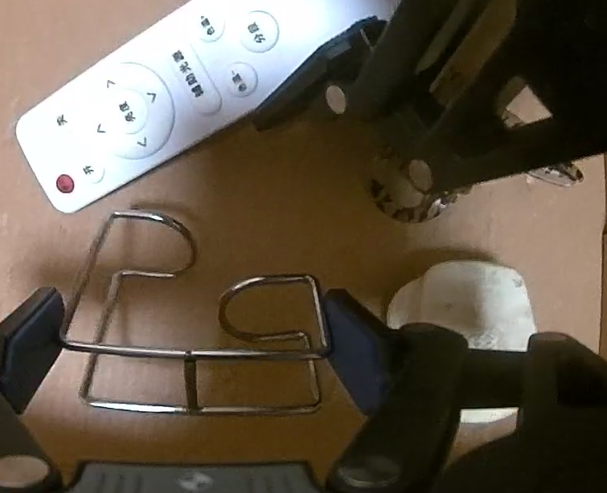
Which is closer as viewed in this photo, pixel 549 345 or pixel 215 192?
pixel 549 345

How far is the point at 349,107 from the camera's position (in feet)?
0.430

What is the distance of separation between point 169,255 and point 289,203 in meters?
0.044

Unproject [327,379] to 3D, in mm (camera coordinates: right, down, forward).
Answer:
(9, 45, 200)

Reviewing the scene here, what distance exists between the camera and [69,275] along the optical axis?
19.5cm

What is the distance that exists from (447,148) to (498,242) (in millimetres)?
109

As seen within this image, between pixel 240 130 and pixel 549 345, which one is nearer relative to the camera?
pixel 549 345

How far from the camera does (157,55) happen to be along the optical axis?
0.171 meters

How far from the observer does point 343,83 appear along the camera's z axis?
13.0 centimetres

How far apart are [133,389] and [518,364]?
13.7 cm

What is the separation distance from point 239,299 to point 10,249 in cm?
8.3

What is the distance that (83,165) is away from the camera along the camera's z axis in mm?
185

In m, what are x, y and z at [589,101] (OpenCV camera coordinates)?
(0.045, -0.020, 0.083)

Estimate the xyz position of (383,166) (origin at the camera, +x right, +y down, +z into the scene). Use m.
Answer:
(0.028, -0.027, 0.204)

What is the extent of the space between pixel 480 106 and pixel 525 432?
0.057m

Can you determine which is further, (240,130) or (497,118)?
(240,130)

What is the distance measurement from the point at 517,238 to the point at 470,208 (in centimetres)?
2.2

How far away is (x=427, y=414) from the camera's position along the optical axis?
0.082 metres

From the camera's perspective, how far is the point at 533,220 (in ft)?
0.693

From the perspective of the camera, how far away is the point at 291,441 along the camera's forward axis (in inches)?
7.78

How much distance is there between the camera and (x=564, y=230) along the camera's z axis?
21.2 cm
